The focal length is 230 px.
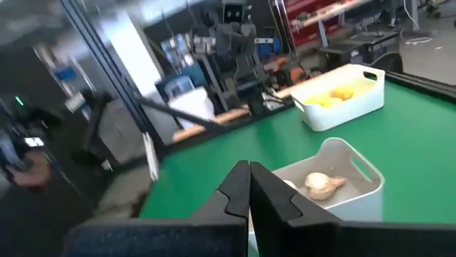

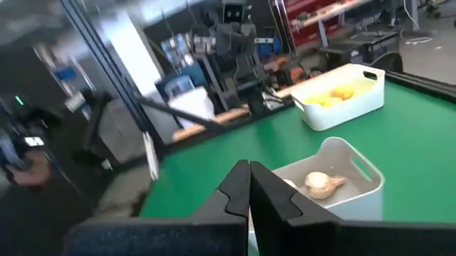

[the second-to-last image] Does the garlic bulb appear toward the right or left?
right

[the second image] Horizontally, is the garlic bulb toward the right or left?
right

